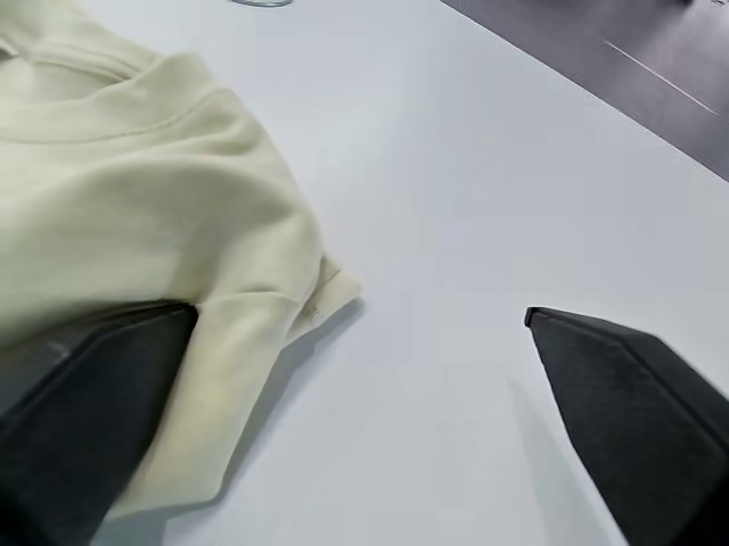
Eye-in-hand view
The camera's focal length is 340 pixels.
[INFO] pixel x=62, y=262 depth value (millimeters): 75
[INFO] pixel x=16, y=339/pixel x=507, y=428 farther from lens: pixel x=507, y=428
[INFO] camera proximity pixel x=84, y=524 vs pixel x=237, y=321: pixel x=84, y=524
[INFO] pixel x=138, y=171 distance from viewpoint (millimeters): 85
